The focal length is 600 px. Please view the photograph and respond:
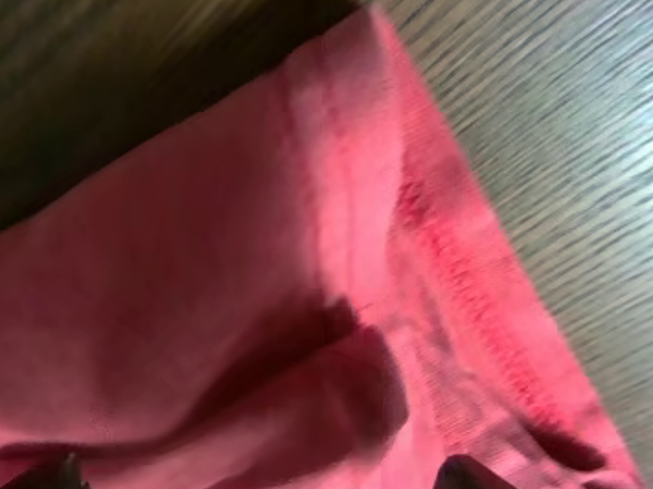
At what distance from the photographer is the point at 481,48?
0.332 ft

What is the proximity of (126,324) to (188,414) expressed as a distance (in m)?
0.02

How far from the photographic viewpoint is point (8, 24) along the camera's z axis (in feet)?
0.32

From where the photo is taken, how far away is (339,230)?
0.343 feet

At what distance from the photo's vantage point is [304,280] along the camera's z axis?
0.354 feet

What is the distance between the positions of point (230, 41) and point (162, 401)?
71 millimetres

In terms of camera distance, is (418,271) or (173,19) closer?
(173,19)

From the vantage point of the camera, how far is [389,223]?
10.9 centimetres

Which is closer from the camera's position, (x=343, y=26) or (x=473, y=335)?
(x=343, y=26)

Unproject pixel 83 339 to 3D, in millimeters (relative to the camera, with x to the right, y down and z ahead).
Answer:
(-49, 19, 115)

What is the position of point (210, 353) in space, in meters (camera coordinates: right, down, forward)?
(-0.023, 0.021, 0.114)

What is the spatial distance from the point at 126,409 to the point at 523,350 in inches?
3.31

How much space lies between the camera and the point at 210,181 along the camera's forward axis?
103mm

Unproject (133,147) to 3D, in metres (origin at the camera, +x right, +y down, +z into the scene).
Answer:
(-0.036, -0.018, 0.109)

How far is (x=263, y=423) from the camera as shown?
0.12m

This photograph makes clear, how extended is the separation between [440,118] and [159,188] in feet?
0.17

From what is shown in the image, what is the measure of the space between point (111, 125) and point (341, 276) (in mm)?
51

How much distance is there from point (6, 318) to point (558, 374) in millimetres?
117

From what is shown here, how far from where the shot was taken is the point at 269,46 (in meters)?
0.10

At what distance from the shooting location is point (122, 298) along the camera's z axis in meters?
0.11

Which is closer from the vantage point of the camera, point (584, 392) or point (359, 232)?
point (359, 232)
